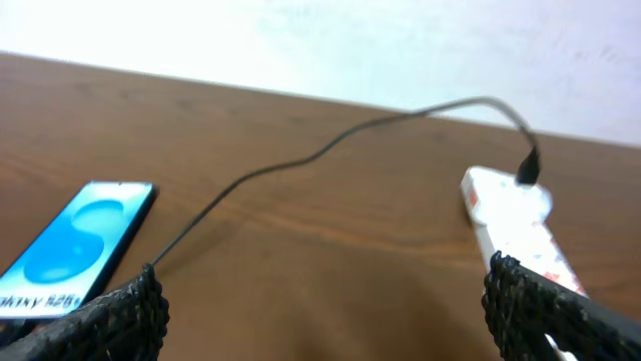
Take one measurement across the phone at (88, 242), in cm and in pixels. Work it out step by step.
True span ≈ 15.6 cm
Edges: (19, 318), (144, 182)
Span in pixels = √((144 - 19)² + (318 - 182)²) = 185 px
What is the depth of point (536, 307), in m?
0.072
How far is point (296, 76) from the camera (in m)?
0.598
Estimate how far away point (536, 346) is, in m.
0.069
